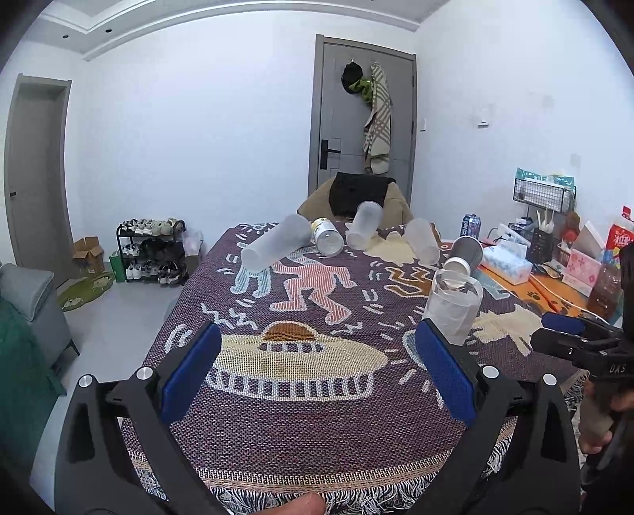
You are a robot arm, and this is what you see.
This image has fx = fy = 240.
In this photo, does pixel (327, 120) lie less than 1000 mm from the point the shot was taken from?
No.
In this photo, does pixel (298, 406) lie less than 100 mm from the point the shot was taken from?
No.
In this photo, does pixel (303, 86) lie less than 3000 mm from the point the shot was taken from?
Yes.
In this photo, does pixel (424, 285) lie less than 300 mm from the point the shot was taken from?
No.
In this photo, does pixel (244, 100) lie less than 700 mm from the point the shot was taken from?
No.
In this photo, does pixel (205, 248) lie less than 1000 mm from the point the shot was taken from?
No.
